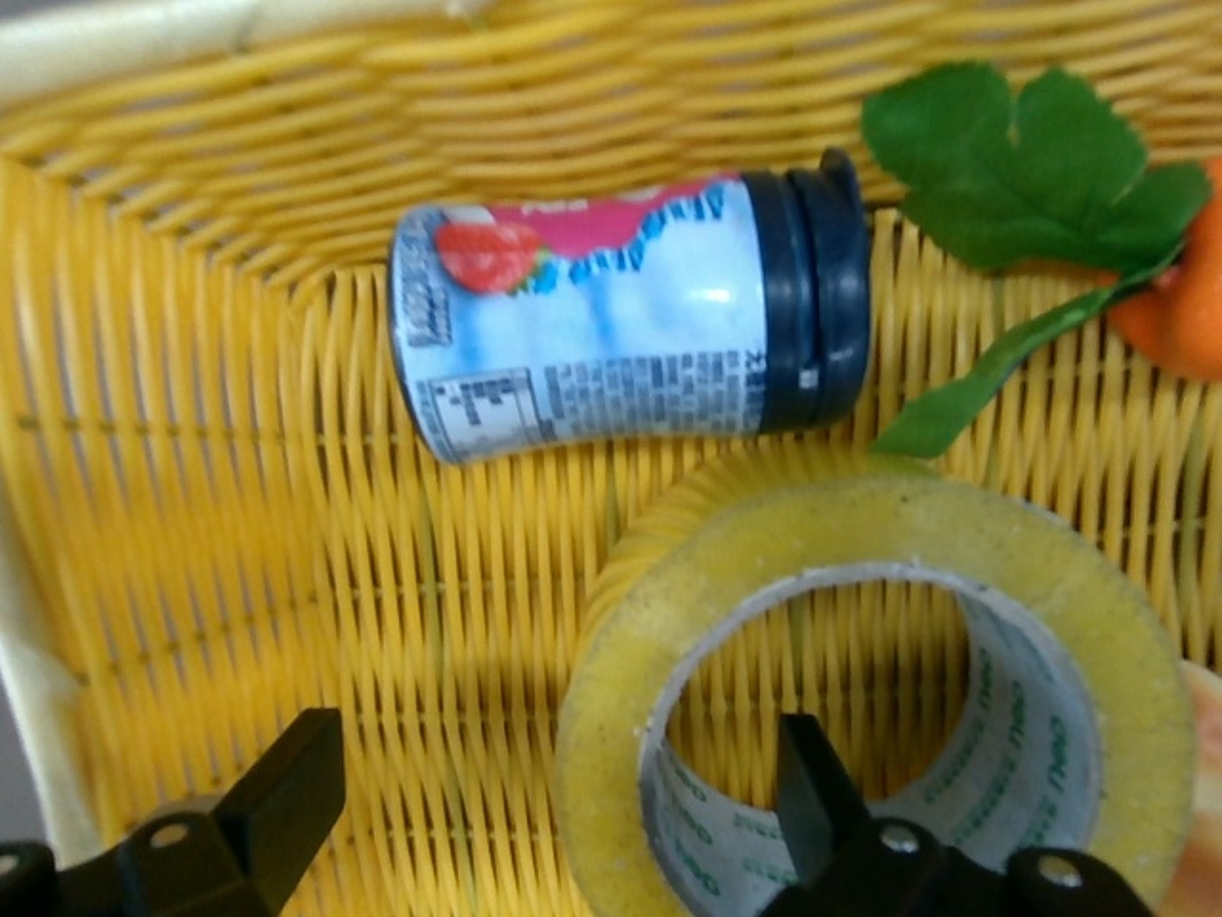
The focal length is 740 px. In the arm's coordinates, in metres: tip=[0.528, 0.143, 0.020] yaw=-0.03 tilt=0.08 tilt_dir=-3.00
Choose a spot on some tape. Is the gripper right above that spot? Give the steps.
Tape: pixel (1072, 749)
Going straight down, the gripper lands at: (567, 730)
Offset right in the image ≈ 0.097 m
Offset up in the image ≈ 0.009 m, ignoring height (the point only appears below the landing spot because of the viewpoint)
Image right, in the arm's axes = (cos(yaw), sin(yaw)) = (cos(-0.03), sin(-0.03)) = (1.000, -0.030)
Image up, in the arm's axes = (-sin(yaw), cos(yaw)) = (0.030, 1.000)
Move = offset right · image right + offset up · image up = 0.097 · (1.000, -0.030) + 0.009 · (0.030, 1.000) = (0.097, 0.006) m
New position = tip + move = (0.528, 0.143) + (0.097, 0.006) = (0.625, 0.149) m
Length of the move = √(0.097² + 0.006²) = 0.097 m
Lined up (within 0.02 m)? 0.097 ≥ 0.02, so no
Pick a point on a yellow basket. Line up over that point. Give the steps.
Yellow basket: pixel (243, 539)
Going straight down, the gripper lands at: (567, 730)
Offset right in the image ≈ -0.070 m
Offset up in the image ≈ 0.043 m
Image right, in the arm's axes = (cos(yaw), sin(yaw)) = (cos(-0.03), sin(-0.03)) = (1.000, -0.030)
Image up, in the arm's axes = (-sin(yaw), cos(yaw)) = (0.030, 1.000)
Move = offset right · image right + offset up · image up = -0.070 · (1.000, -0.030) + 0.043 · (0.030, 1.000) = (-0.069, 0.045) m
New position = tip + move = (0.528, 0.143) + (-0.069, 0.045) = (0.459, 0.188) m
Length of the move = √((-0.069)² + 0.045²) = 0.082 m
Lined up to begin with (within 0.02 m)? 0.082 ≥ 0.02, so no
